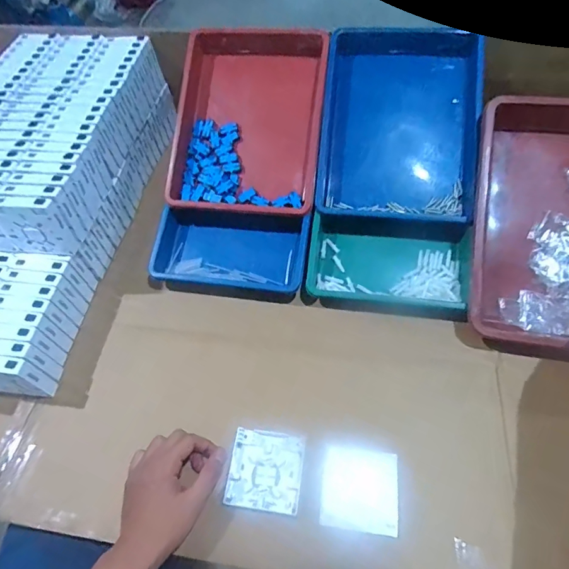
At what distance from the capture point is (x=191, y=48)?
27.33 inches

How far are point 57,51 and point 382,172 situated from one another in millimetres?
608

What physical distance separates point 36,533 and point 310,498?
0.332 metres

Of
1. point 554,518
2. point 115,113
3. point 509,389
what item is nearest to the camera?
point 554,518

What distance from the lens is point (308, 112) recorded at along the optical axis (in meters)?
0.676

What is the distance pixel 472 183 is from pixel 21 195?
64.0cm

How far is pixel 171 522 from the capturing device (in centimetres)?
43.3

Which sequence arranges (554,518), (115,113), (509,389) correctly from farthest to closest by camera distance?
(115,113), (509,389), (554,518)

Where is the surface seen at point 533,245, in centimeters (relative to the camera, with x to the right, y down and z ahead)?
(35.7, -5.6, 58.8)

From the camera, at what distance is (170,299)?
2.073ft

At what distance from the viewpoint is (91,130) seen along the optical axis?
0.608m

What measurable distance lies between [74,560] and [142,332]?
0.287m

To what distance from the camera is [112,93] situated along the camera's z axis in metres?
0.655

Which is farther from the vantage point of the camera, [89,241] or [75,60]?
[75,60]

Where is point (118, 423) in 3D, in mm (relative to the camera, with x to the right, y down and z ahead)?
(-223, 188, 554)

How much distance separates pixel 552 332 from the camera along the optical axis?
0.557 metres

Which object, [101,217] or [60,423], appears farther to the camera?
[101,217]

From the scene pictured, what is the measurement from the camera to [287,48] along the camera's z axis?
69.4 centimetres

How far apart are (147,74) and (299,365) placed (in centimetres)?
58.0

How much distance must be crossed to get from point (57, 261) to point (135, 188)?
0.212 meters

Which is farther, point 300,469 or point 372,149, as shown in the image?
point 372,149

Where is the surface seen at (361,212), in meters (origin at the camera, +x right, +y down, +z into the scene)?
(0.120, -0.112, 0.642)

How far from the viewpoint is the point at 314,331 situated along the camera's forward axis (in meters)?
0.622
